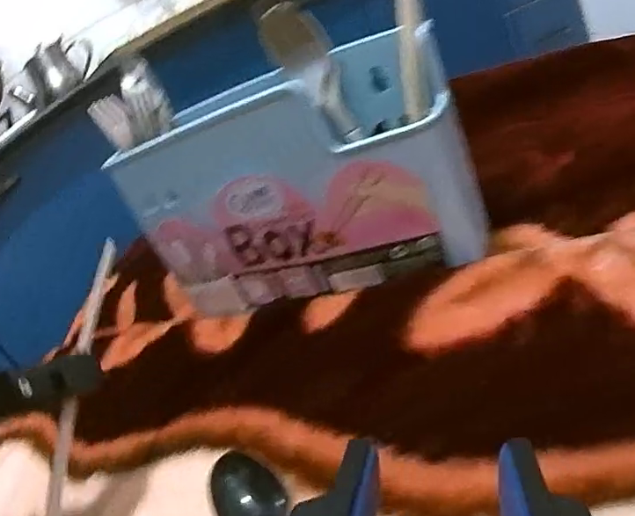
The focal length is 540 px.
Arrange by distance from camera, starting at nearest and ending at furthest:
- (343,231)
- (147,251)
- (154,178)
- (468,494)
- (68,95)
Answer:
(468,494), (343,231), (154,178), (147,251), (68,95)

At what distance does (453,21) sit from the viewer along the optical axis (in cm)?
107.9

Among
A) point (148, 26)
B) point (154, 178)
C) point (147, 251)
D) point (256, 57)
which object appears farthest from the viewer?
point (148, 26)

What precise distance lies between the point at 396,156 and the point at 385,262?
5.7 centimetres

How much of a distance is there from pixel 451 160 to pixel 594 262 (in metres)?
0.08

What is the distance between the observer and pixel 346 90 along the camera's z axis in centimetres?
28.2

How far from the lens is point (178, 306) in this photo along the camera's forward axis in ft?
1.33

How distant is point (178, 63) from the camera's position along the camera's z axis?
2.611 feet

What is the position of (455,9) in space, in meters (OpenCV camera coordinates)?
(0.275, -0.557, 1.075)

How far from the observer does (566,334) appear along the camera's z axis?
0.577 ft

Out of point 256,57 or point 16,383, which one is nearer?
point 16,383

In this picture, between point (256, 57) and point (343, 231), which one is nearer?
point (343, 231)

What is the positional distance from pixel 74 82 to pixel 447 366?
1.14 metres

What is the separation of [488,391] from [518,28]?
4.169 ft

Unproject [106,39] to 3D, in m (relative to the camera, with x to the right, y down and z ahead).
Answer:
(-0.532, -0.531, 1.170)

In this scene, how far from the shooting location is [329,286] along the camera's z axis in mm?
282

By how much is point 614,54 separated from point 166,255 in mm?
382

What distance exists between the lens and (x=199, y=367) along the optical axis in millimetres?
280

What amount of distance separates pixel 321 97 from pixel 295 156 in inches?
1.91

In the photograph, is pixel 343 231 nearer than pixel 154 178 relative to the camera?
Yes

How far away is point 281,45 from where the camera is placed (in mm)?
269

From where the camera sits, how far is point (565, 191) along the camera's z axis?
269 mm

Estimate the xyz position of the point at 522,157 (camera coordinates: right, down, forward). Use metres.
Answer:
(0.120, -0.062, 0.303)
